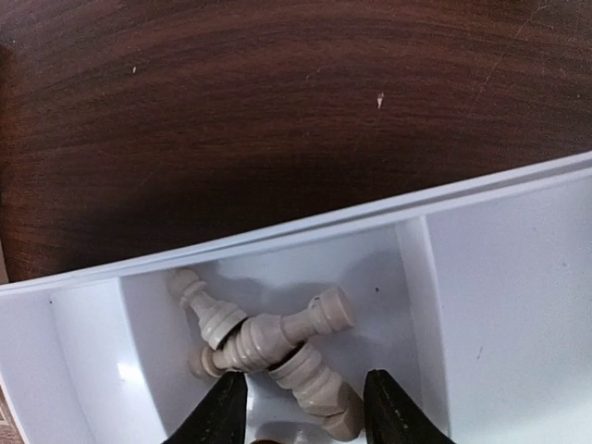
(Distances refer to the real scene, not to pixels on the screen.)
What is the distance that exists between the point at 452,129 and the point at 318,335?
0.281 feet

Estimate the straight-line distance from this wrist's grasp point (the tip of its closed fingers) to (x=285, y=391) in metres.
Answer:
0.012

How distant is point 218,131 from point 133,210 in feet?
0.152

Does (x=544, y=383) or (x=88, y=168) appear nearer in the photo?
(x=544, y=383)

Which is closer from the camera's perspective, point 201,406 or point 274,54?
point 201,406

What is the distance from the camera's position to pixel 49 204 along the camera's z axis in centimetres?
11.9

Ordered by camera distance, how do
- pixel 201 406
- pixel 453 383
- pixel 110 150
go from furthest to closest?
pixel 110 150 > pixel 453 383 > pixel 201 406

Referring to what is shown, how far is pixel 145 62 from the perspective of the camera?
0.381ft

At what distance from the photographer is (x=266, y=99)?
108 mm

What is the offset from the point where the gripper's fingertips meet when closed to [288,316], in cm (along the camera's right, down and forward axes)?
(-0.6, -2.4, 0.2)

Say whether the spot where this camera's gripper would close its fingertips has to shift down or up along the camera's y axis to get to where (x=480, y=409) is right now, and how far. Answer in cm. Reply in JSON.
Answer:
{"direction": "down", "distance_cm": 1.7}

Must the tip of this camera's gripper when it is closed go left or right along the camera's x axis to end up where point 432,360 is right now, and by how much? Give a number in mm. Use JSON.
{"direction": "right", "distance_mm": 43}

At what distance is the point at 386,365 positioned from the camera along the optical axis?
96 mm

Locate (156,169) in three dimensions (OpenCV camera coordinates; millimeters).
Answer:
(-56, -19, 112)

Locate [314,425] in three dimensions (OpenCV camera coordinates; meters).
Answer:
(0.005, 0.075, 0.098)

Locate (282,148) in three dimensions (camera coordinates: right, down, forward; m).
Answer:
(-0.006, -0.025, 0.107)

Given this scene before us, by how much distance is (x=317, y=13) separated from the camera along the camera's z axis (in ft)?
0.354

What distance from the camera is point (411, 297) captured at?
95 mm

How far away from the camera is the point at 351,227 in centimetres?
6.3

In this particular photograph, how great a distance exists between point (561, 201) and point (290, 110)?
0.354 feet

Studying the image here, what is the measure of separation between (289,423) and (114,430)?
8.9cm

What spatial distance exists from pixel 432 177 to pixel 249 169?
0.208ft

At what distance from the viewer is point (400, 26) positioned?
10.4 cm

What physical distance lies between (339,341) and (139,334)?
0.206 ft

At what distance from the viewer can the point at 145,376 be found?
0.242 feet

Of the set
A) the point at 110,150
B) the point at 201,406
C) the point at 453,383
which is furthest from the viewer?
the point at 110,150

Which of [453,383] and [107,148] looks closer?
[453,383]
